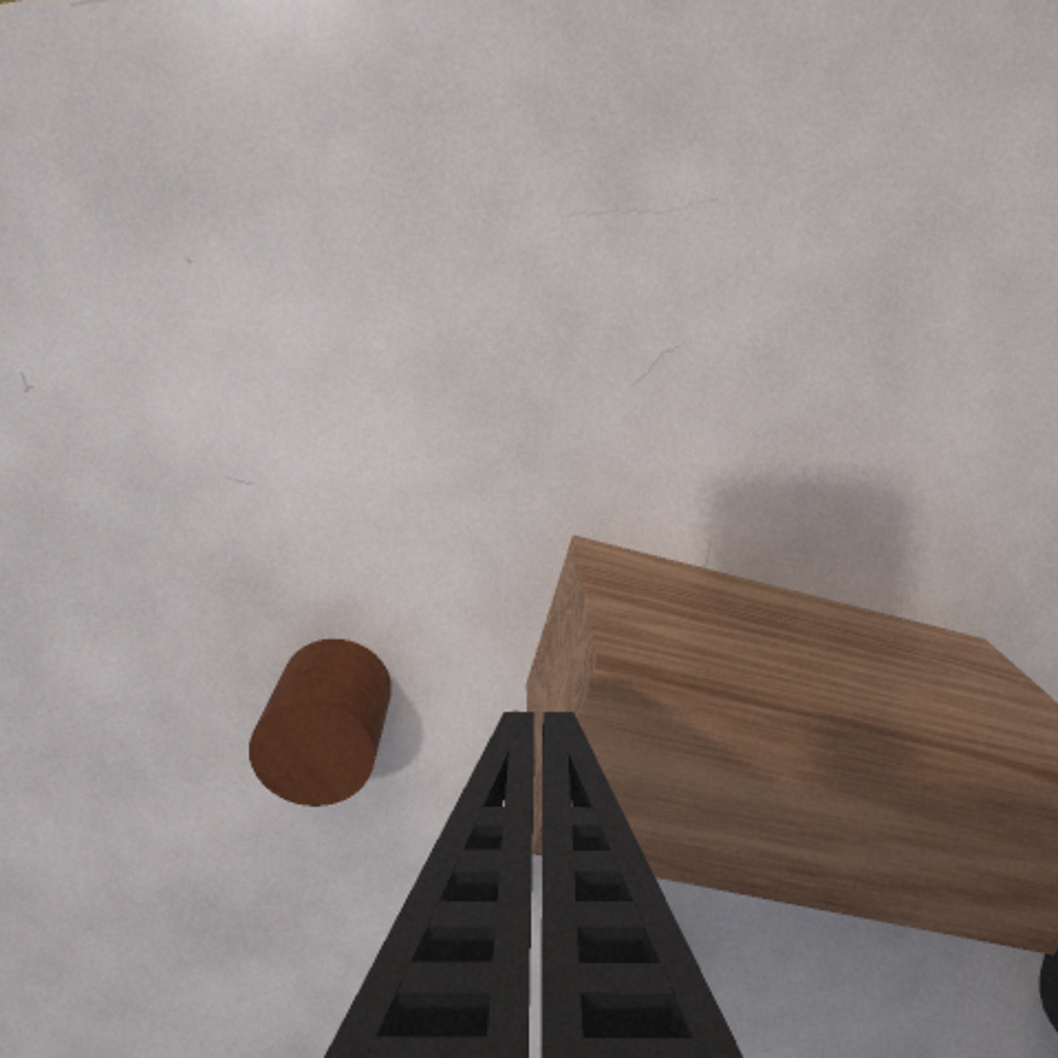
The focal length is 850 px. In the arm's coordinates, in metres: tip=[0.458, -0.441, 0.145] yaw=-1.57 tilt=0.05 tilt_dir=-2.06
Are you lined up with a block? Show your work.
Block: pixel (827, 752)
Where the gripper would land: (525, 497)
Gap right in the image: about 0.056 m
Gap up in the image: about -0.030 m
Image right, in the arm's axes = (cos(yaw), sin(yaw)) = (cos(-1.57), sin(-1.57)) = (0.001, -1.000)
Image up, in the arm's axes = (-sin(yaw), cos(yaw)) = (1.000, 0.001)
Move = gap right * image right + gap up * image up = 0.056 * (0.001, -1.000) + (-0.030) * (1.000, 0.001) = (-0.030, -0.056) m
Goal = tip + move = (0.458, -0.441) + (-0.030, -0.056) = (0.428, -0.497) m
Length of the move = sqrt((-0.030)^2 + (-0.056)^2) = 0.064 m
Lined up (within 0.02 m)? 0.064 >= 0.02, so no
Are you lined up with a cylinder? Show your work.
Cylinder: pixel (322, 724)
Where the gripper would land: (525, 497)
Gap right in the image: about -0.046 m
Gap up in the image: about -0.044 m
Image right, in the arm's axes = (cos(yaw), sin(yaw)) = (cos(-1.57), sin(-1.57)) = (0.001, -1.000)
Image up, in the arm's axes = (-sin(yaw), cos(yaw)) = (1.000, 0.001)
Move = gap right * image right + gap up * image up = -0.046 * (0.001, -1.000) + (-0.044) * (1.000, 0.001) = (-0.044, 0.046) m
Goal = tip + move = (0.458, -0.441) + (-0.044, 0.046) = (0.414, -0.395) m
Length of the move = sqrt((-0.044)^2 + 0.046^2) = 0.064 m
Lined up (within 0.02 m)? 0.064 >= 0.02, so no
